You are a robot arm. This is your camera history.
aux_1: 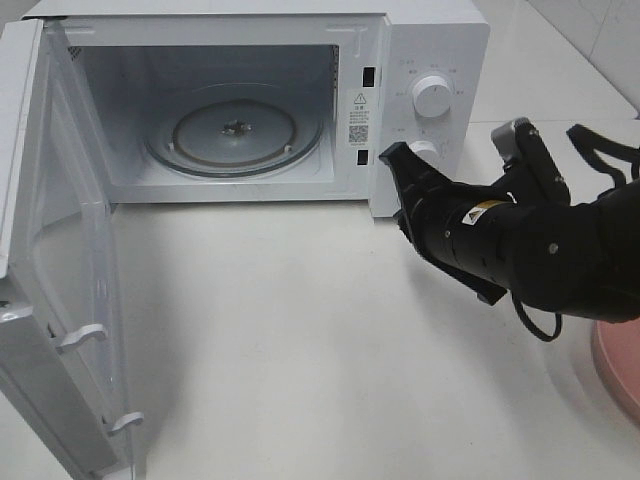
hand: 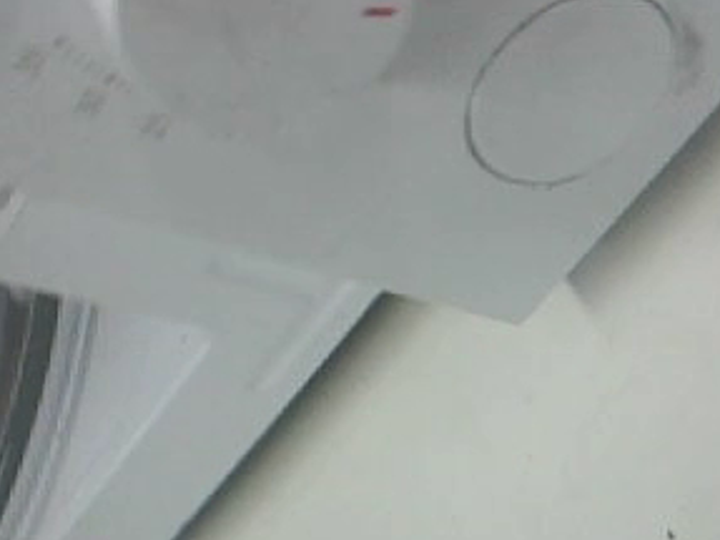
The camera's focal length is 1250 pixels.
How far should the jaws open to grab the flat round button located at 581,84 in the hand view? 1.3 inches
